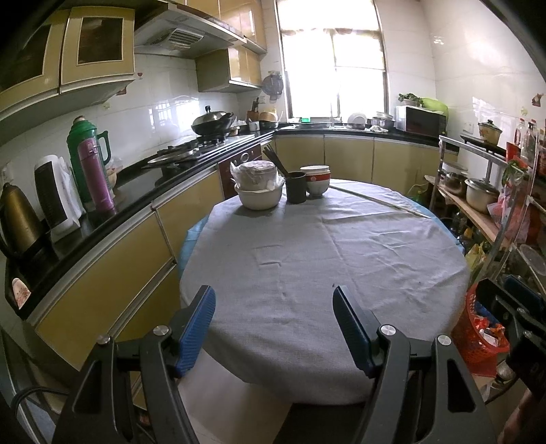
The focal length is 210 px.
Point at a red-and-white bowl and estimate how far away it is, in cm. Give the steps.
Location: (316, 180)
Opposite edges: (313, 165), (323, 193)
Span in the image = √((323 − 313)² + (193 − 165)²) = 30 px
Actual span ≈ 11.5 cm
Distance = focal length × actual span ÷ span in the image = 210 × 11.5 ÷ 30 = 80.5 cm
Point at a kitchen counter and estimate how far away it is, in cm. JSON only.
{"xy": [103, 218], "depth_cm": 44.0}
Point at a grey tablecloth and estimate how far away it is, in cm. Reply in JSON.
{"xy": [325, 257], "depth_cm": 50.5}
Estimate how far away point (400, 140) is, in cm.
139.8
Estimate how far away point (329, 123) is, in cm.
174.9
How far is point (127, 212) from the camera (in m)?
0.492
